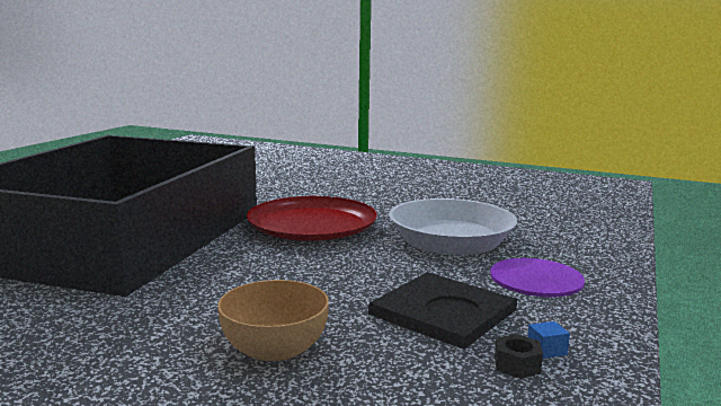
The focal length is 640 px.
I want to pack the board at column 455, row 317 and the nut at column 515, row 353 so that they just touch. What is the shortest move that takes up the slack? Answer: 2.4 centimeters
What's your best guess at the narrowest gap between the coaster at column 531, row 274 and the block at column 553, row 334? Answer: 8.8 centimeters
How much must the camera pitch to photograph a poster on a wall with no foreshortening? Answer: 16 deg
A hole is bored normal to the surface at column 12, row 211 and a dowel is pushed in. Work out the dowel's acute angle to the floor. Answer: 0 deg
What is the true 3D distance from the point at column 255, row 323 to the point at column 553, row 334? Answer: 23.5 centimeters
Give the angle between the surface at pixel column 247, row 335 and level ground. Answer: 84 deg
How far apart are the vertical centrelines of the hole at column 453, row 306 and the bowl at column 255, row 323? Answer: 15.5 centimeters
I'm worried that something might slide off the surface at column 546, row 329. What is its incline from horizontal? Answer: 1 deg
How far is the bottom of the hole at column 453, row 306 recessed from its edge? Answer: 0.3 centimeters
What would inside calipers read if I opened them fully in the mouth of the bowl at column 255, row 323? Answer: 8.1 centimeters
